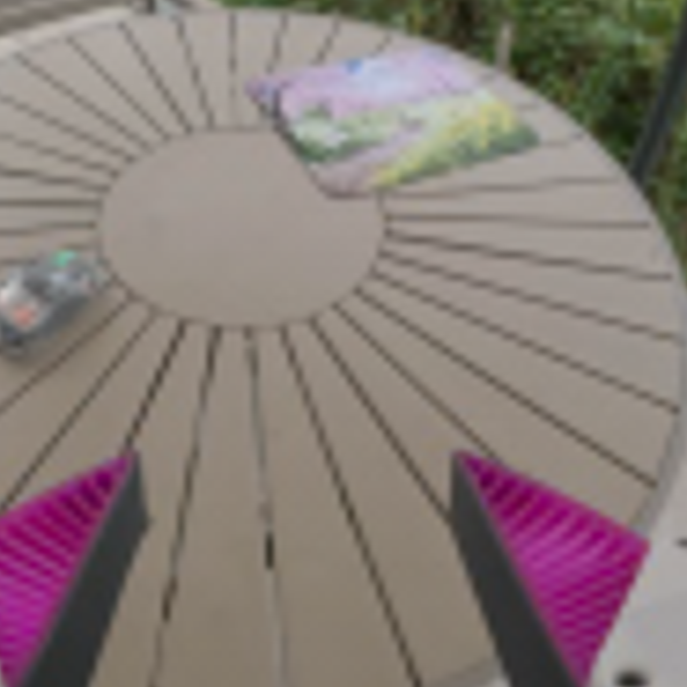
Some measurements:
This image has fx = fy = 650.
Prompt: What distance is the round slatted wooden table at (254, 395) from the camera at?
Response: about 449 mm

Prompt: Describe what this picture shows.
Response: A blurry view of a round slatted table with a colourful, landscape-patterned mat and a small clear or grey item on it, with two magenta and dark grey gripper fingers in front and greenery behind.

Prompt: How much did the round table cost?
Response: Can't tell from the photo.

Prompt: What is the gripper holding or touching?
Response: The gripper doesn't appear to be holding anything, as there is nothing between its fingers but the view of the table.

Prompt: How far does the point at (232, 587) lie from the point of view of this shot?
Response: about 362 mm

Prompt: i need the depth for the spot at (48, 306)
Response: about 438 mm

